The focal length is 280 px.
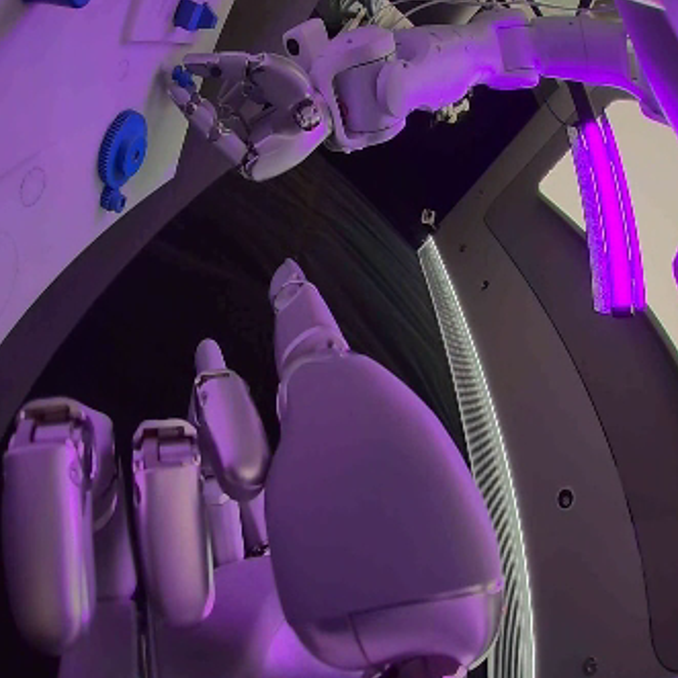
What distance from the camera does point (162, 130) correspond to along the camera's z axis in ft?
0.808

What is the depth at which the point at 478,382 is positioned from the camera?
1981 millimetres

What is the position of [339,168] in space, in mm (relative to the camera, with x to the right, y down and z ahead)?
(39, -1356, 2611)

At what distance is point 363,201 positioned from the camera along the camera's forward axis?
8.593ft

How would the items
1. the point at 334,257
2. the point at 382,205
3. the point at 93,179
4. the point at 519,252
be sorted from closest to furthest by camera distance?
the point at 93,179
the point at 334,257
the point at 519,252
the point at 382,205

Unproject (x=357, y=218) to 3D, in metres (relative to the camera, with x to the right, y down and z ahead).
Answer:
(0.164, -0.782, 2.195)

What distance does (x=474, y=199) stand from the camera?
2.930 meters

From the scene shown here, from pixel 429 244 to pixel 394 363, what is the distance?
2091 millimetres

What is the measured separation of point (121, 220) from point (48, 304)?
0.138 metres

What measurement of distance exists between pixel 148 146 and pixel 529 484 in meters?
1.928

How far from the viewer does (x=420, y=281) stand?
2769 millimetres

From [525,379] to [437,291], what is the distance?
1.243m

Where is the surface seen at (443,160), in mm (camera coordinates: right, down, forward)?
(1260, -1681, 2975)

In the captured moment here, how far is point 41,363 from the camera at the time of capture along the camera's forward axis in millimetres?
180

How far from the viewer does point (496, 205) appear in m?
2.637

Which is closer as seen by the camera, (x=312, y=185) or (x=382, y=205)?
(x=312, y=185)

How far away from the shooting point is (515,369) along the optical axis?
5.828 feet

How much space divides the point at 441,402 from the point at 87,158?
6.292ft

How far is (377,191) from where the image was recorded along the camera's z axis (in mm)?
2909

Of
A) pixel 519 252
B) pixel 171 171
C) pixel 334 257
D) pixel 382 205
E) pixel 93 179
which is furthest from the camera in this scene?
pixel 382 205

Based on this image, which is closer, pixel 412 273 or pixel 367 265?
pixel 367 265

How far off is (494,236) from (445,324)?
0.888m

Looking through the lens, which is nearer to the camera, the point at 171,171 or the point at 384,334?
the point at 171,171
